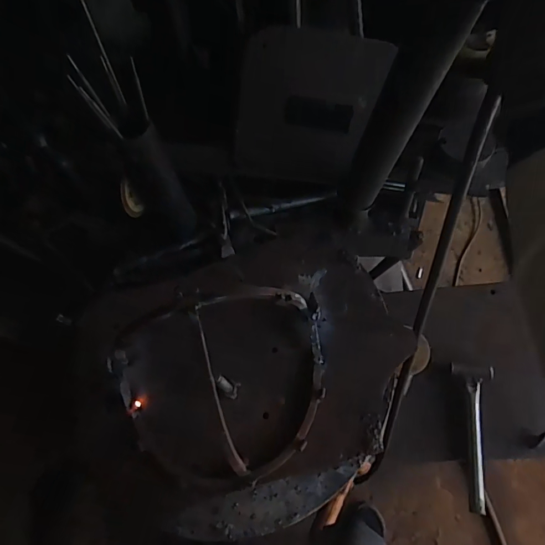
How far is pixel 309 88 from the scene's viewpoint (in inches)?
22.56

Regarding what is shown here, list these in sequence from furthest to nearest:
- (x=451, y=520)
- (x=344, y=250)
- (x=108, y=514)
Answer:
1. (x=451, y=520)
2. (x=344, y=250)
3. (x=108, y=514)

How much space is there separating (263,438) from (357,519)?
2.643 feet

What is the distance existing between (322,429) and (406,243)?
0.314m

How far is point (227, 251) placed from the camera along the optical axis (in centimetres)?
59.8

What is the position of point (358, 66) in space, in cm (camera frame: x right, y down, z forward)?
(11.3, -27.1, 55.4)

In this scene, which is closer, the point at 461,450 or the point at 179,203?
the point at 179,203

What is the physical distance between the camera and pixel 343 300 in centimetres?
55.1

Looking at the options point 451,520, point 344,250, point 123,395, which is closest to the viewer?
point 123,395

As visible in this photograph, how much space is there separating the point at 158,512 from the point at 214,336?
19.8cm

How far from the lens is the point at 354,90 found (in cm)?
56.6

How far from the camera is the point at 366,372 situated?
1.665 ft

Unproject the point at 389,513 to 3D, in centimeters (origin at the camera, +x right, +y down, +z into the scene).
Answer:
(31.8, 65.9, 115.2)

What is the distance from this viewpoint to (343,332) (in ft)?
1.742

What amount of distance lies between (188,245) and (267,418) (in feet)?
0.881

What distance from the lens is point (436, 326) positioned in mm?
1043

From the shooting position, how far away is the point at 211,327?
0.528 m

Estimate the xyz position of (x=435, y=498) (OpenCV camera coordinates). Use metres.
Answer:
(0.444, 0.615, 1.147)

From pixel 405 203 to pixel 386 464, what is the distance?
0.877 m

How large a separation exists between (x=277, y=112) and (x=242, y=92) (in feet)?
0.177

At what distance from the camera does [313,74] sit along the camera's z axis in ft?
1.858

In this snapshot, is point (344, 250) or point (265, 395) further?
point (344, 250)

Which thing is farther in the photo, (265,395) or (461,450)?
(461,450)
